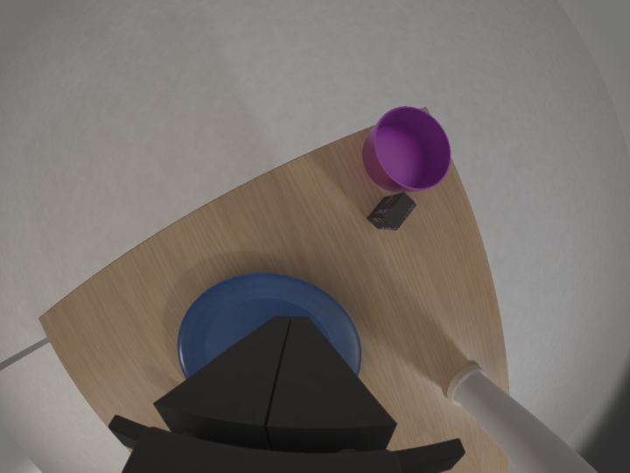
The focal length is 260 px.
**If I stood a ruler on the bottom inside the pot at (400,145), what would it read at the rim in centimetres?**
approx. 6.1 centimetres

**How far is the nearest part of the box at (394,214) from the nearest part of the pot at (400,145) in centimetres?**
approx. 0.7 centimetres

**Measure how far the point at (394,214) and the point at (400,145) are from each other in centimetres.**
approx. 12.9 centimetres

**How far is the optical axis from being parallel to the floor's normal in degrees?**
approx. 7°

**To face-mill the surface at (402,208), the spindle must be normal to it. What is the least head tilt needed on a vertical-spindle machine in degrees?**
approx. 0°

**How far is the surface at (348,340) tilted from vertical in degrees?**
approx. 65°

